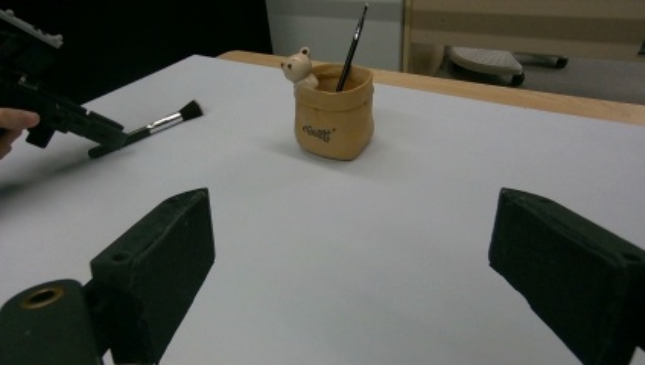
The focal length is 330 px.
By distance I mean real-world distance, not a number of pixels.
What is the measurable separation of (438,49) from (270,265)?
6.297ft

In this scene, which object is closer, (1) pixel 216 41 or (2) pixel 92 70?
(2) pixel 92 70

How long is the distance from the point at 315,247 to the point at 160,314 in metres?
0.20

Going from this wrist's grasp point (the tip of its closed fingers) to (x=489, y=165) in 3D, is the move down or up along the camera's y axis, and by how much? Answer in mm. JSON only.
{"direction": "up", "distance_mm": 26}

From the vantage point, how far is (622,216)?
25.0 centimetres

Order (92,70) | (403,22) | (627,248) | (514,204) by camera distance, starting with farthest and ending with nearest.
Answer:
(403,22)
(92,70)
(514,204)
(627,248)

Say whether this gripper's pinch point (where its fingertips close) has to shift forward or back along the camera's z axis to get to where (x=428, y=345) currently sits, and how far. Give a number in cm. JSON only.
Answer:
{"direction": "forward", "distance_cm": 8.1}

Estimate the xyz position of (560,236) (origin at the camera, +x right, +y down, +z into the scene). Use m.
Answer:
(0.053, 0.012, 0.072)

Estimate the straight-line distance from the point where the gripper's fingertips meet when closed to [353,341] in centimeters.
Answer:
12.5

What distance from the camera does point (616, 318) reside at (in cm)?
6.2

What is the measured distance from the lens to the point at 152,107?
1.626ft

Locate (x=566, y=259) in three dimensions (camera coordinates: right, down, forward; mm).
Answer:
(54, 17, 71)

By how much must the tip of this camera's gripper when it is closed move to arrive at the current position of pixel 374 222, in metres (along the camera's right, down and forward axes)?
(0.035, 0.024, 0.160)

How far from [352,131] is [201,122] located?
0.23 metres

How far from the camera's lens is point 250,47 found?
160.2 cm

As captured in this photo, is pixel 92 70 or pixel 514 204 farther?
pixel 92 70

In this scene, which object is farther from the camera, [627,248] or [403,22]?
[403,22]

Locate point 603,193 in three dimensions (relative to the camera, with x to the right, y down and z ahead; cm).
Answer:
(23.3, 0.9, 27.0)

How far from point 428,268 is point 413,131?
0.605 ft

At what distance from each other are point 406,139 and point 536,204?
0.29m

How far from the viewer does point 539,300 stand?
81mm

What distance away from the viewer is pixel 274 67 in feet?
1.87

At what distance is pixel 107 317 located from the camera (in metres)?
0.06

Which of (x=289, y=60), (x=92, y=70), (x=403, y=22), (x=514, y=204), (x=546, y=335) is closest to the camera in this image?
(x=514, y=204)

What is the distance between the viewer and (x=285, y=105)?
454mm

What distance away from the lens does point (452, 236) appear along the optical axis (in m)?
0.25

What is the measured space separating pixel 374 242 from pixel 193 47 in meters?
1.51
